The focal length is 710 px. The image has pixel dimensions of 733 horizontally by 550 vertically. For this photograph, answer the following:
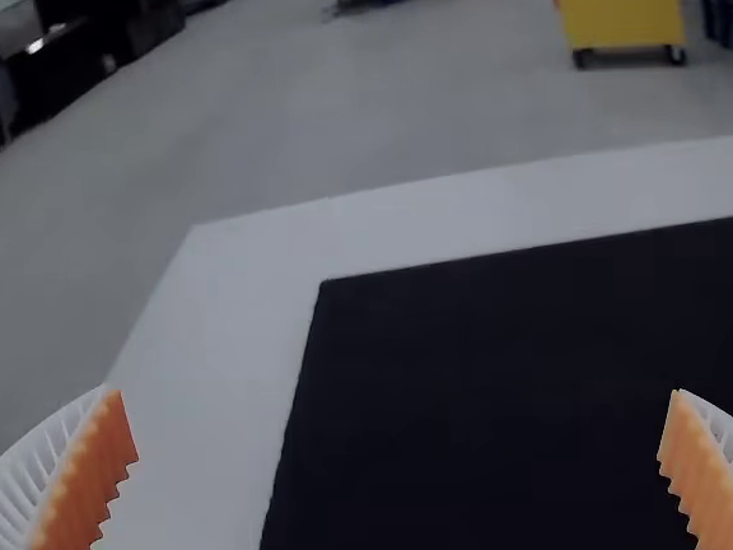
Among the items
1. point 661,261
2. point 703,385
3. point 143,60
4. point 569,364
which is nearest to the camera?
point 703,385

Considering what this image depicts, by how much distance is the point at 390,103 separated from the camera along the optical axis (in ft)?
12.235

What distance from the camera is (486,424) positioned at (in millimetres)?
540

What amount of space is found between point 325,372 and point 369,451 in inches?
4.78

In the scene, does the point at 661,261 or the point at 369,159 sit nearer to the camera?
the point at 661,261

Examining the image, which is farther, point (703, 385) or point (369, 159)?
point (369, 159)

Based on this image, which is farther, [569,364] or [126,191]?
[126,191]

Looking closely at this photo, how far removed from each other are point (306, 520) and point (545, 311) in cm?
29.8

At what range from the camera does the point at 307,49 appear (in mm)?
5194

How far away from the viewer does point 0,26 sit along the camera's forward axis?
5218mm

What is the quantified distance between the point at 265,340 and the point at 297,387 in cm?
10.3

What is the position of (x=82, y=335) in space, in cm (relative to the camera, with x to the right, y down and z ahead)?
(-113.9, 23.4, 257.5)

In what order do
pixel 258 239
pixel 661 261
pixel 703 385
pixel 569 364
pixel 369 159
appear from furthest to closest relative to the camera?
pixel 369 159 → pixel 258 239 → pixel 661 261 → pixel 569 364 → pixel 703 385

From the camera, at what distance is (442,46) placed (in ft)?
14.583

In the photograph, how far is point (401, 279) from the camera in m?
0.753

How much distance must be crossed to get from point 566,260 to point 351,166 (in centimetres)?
251.0

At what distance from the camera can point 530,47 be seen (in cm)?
401.5

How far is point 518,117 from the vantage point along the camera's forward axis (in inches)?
123.46

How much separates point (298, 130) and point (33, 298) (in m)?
1.695

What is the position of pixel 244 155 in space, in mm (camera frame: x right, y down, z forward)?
(-651, -634, 3654)

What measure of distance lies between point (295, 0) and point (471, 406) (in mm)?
7057

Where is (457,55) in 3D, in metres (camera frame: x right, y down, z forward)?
(0.561, -1.386, 4.212)

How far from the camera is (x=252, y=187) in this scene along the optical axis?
10.658ft
